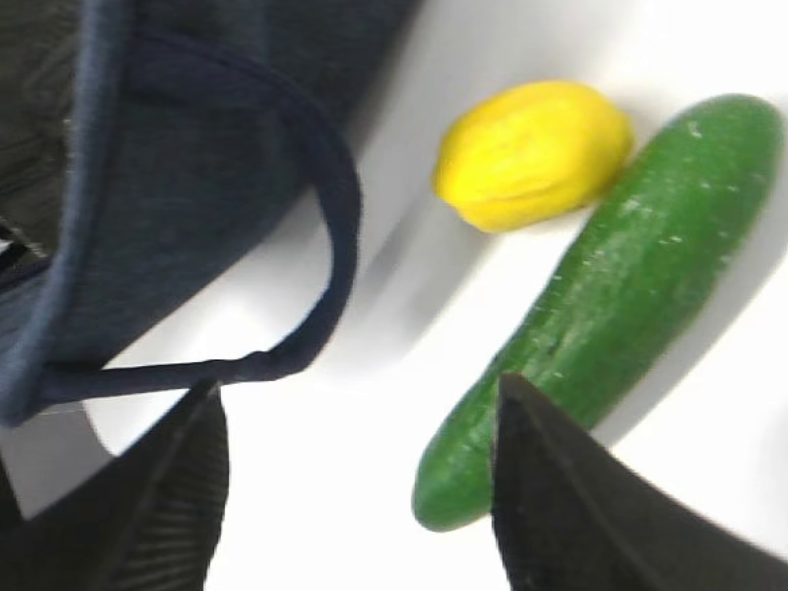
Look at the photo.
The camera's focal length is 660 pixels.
**Which direction, right or left, would the cucumber travel in this view if relocated farther from the gripper on the same side?
[A] left [B] right**
[B]

**If the robot collected items in top-down order as shown in the photo, which of the lemon or the cucumber would be collected later?
[A] the cucumber [B] the lemon**
[A]

